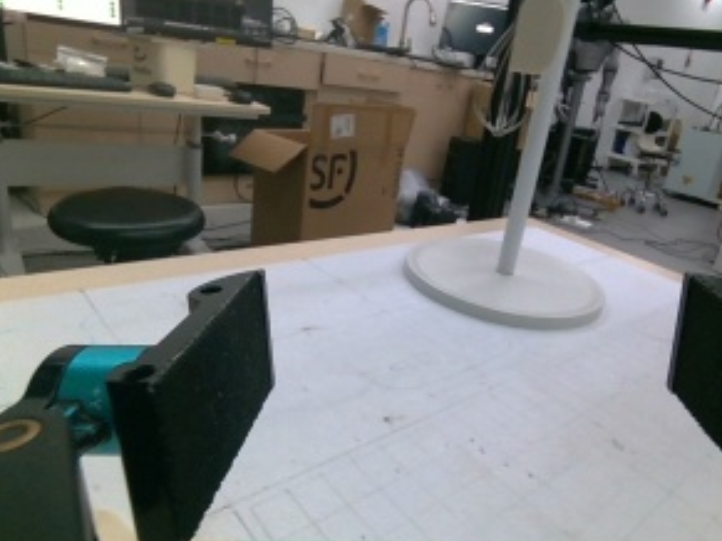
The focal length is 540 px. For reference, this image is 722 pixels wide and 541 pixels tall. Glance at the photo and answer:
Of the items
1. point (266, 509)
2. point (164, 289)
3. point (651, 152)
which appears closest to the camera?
point (266, 509)

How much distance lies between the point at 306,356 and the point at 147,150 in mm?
1806

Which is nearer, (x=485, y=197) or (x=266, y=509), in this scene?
(x=266, y=509)

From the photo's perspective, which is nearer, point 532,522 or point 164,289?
point 532,522

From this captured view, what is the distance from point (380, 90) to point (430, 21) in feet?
2.845

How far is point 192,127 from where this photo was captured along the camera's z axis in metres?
2.018

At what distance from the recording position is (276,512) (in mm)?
254

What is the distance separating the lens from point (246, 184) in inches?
114.67

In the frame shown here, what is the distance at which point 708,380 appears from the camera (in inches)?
3.26

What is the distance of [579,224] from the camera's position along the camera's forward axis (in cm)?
334.9

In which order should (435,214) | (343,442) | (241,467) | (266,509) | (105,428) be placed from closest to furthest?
(105,428) → (266,509) → (241,467) → (343,442) → (435,214)

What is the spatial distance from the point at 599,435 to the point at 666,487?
0.049m

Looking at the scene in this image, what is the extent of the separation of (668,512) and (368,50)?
123.72 inches

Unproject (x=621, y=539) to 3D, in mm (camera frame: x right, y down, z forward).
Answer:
(129, 134, 252)

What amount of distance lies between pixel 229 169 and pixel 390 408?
2672 mm

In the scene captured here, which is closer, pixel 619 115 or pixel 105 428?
pixel 105 428

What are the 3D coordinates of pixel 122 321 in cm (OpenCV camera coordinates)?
(-16.8, 3.6, 40.3)

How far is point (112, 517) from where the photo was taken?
0.806 ft

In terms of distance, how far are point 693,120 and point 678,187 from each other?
0.602 metres

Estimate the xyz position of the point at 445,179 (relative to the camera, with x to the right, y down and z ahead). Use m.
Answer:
(0.545, -0.578, 3.406)

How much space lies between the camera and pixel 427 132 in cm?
342.7

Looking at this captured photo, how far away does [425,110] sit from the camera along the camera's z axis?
3.369m

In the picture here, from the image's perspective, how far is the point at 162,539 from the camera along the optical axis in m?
0.073
